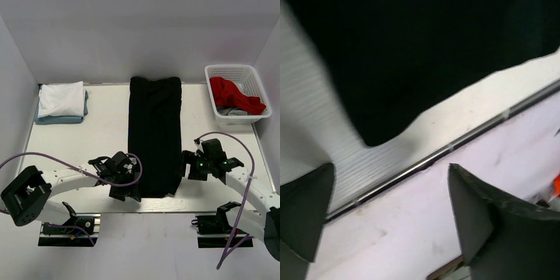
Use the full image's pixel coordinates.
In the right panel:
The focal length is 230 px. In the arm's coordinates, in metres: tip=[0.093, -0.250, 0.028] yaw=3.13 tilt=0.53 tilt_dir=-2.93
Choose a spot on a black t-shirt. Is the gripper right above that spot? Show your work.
Black t-shirt: at (420, 58)
Spot straight below the gripper: (378, 152)
Gap right in the picture ≈ 0.026 m
Gap up in the picture ≈ 0.062 m
Picture right, in the arm's axes = (cos(yaw), sin(yaw)) = (cos(3.13), sin(3.13)) = (-1.000, 0.012)
Picture up, in the arm's axes = (-sin(yaw), cos(yaw)) = (-0.012, -1.000)
Move = gap right × picture right + gap up × picture up = 0.026 × (-1.000, 0.012) + 0.062 × (-0.012, -1.000) = (-0.027, -0.062) m
New position = tip + move = (0.093, -0.250) + (-0.027, -0.062) = (0.066, -0.312) m
Distance to move = √((-0.027)² + (-0.062)²) = 0.068 m
Lined up (within 0.02 m)? 0.068 ≥ 0.02, so no
